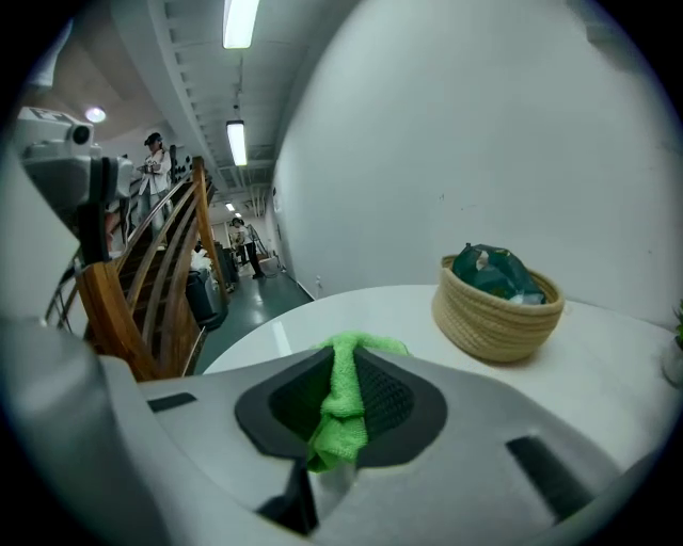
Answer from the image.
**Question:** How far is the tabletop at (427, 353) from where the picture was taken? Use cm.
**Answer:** 17.6 cm

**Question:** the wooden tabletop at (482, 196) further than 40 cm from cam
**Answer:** I can't see the wooden tabletop here.

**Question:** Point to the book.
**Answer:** I can't see the book here.

